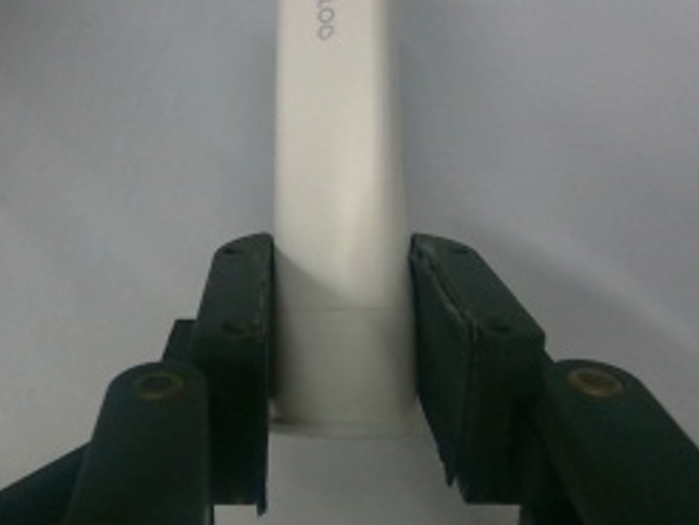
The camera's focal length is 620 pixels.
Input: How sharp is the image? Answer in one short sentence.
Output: The image is soft and a little blurry.
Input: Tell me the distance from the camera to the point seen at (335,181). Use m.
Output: 0.088 metres
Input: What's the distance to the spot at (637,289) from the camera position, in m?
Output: 0.118 metres
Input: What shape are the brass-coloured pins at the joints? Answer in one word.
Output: Round
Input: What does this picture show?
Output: Two dark gripper fingers are holding the end of a long white object in front of a plain pale grey background.
